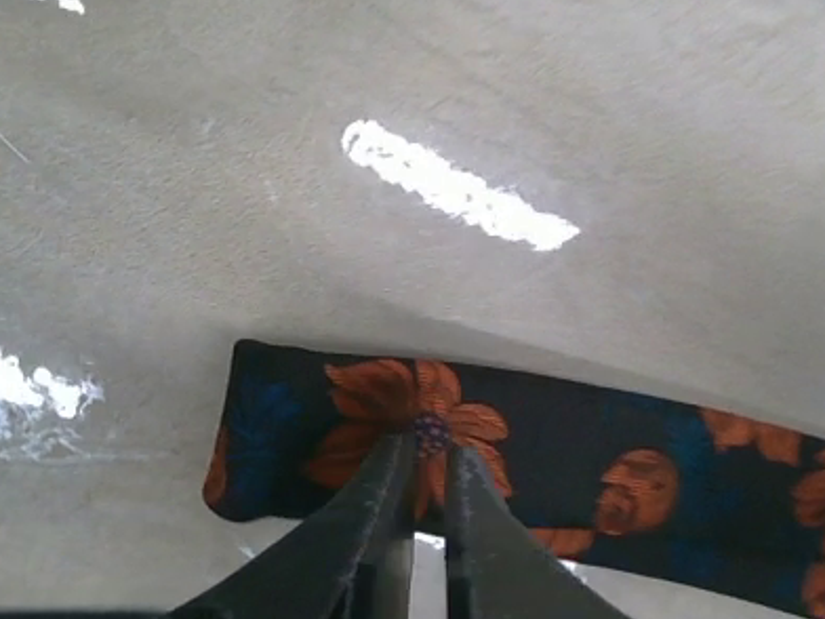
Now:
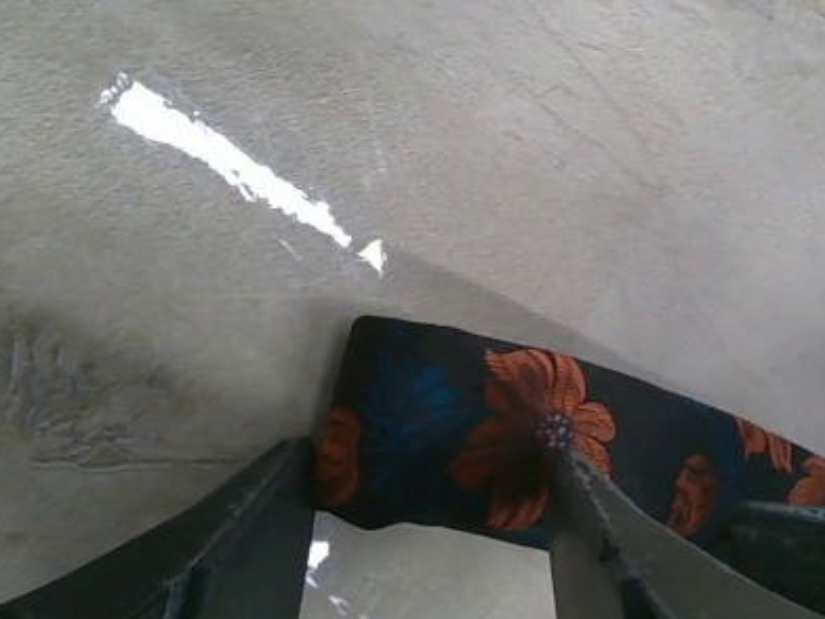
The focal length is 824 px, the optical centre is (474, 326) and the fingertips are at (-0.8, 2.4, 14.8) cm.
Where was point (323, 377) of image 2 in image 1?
[226, 386]
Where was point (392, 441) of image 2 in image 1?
[249, 448]
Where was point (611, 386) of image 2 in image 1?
[501, 386]
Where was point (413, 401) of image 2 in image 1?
[263, 413]
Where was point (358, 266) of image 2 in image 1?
[262, 283]
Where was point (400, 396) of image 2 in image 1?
[253, 410]
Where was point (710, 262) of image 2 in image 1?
[667, 246]
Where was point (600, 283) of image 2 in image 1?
[528, 279]
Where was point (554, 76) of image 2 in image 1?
[442, 89]
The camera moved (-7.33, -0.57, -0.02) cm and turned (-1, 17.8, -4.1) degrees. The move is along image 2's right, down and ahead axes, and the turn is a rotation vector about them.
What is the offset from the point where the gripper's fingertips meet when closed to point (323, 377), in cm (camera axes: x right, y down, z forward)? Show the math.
Same point in image 1: (226, 386)
Lens distortion: small
Without the rotation = (226, 386) rotated by (1, -17.8, 4.1) degrees = (-97, 349)
Disparity in x = -97 − 323 = -420 px
Pixels from centre = -97 − 474 = -571 px
Depth = (focal length × move right − pixels from centre × move ahead) ÷ disparity = (824 × (-7.33) − (-571) × (-0.02)) ÷ (-420) = (-6039.92 − 11.42) ÷ (-420) = -6051.34 ÷ (-420) = 14.4 cm
Right of the camera = (x − centre x) × depth ÷ focal length = (323 − 474) × 14.4 ÷ 824 = -2.6 cm
Down from the camera = (y − centre y) × depth ÷ focal length = (377 − 326) × 14.4 ÷ 824 = 0.9 cm
Offset = (right, down, depth) − fingertips = (-2.6, 0.9, 14.4) − (-0.8, 2.4, 14.8) = (-1.8, -1.5, -0.4) cm
If I closed now, would that point be between the fingertips? maybe
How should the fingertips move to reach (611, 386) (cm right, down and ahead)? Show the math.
Same point in image 1: (501, 386)
Lens distortion: small
Without the rotation = (501, 386) rotated by (1, -17.8, 4.1) degrees = (235, 366)
Disparity in x = 235 − 611 = -376 px
Pixels from centre = 235 − 474 = -239 px
Depth = (focal length × move right − pixels from centre × move ahead) ÷ disparity = (824 × (-7.33) − (-239) × (-0.02)) ÷ (-376) = (-6039.92 − 4.78) ÷ (-376) = -6044.7 ÷ (-376) = 16.1 cm
Right of the camera = (x − centre x) × depth ÷ focal length = (611 − 474) × 16.1 ÷ 824 = 2.7 cm
Down from the camera = (y − centre y) × depth ÷ focal length = (386 − 326) × 16.1 ÷ 824 = 1.2 cm
Offset = (right, down, depth) − fingertips = (2.7, 1.2, 16.1) − (-0.8, 2.4, 14.8) = (3.5, -1.2, 1.3) cm
If I closed now, would that point be between the fingertips? no
